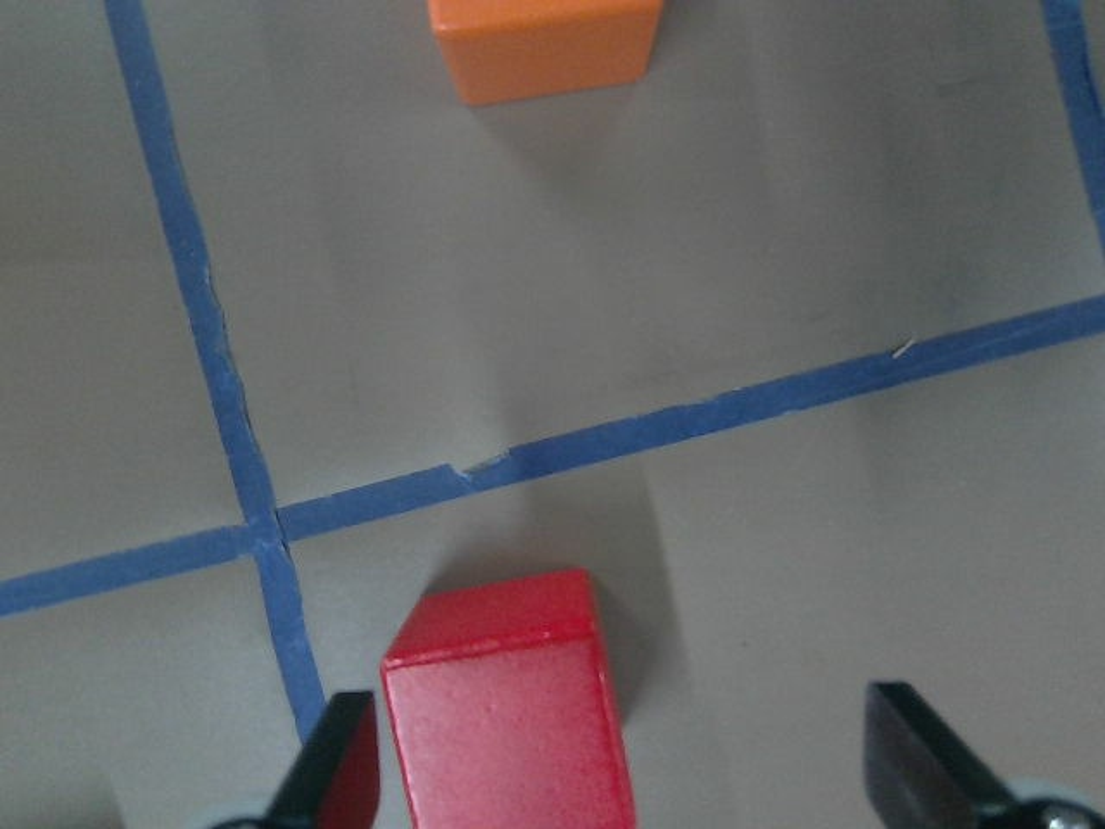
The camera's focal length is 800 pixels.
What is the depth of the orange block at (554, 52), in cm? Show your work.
Physical size ~ 5.1 cm
Edge pixels: (441, 52), (650, 52)
Apparent size = 650 - 441 = 209 px
Depth = focal length * physical size / apparent size = 800 * 5.1 / 209 = 19.5 cm
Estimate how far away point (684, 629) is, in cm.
22.1
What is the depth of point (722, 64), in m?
0.21
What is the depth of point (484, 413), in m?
0.22
